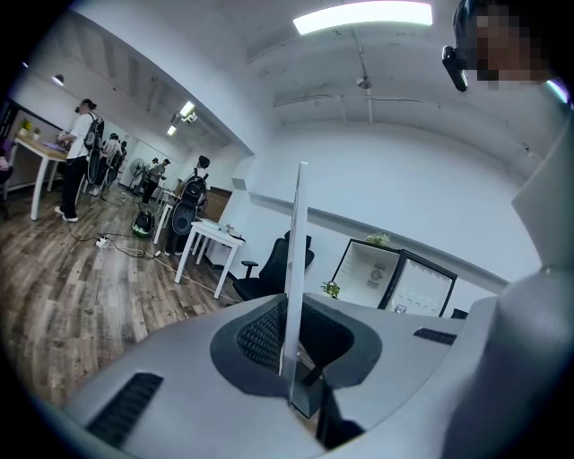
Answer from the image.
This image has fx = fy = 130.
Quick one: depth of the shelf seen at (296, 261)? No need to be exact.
About 10 centimetres.
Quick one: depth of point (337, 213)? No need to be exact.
About 142 centimetres.
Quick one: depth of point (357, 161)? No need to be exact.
About 147 centimetres.
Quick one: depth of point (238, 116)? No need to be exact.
About 162 centimetres.
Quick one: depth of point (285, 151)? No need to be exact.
About 207 centimetres.
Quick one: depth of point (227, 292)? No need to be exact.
About 163 centimetres.
